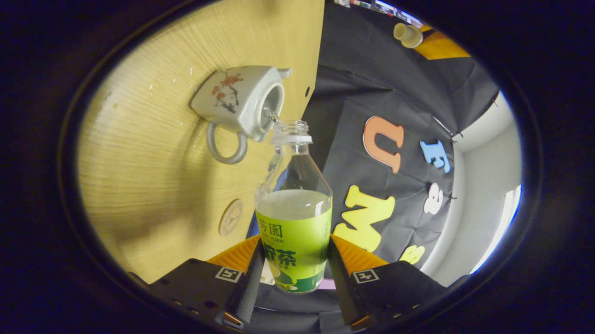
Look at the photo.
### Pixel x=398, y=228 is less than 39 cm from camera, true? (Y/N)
N

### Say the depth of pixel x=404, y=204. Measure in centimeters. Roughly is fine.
Its depth is about 72 cm.

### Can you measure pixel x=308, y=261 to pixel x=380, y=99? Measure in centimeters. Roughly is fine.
That's roughly 109 cm.

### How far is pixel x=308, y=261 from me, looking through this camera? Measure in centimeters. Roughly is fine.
10 cm or so.

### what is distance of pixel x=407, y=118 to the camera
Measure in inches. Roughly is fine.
Depth: 31 in.

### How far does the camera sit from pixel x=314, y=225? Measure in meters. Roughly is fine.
Approximately 0.10 m.

